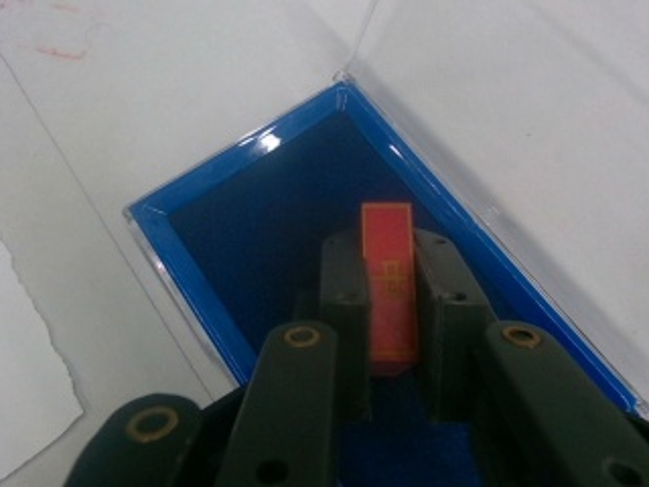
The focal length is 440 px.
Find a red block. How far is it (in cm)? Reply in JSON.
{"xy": [388, 224], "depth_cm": 9.7}
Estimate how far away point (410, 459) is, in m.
0.111
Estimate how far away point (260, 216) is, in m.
0.133
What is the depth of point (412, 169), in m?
0.137
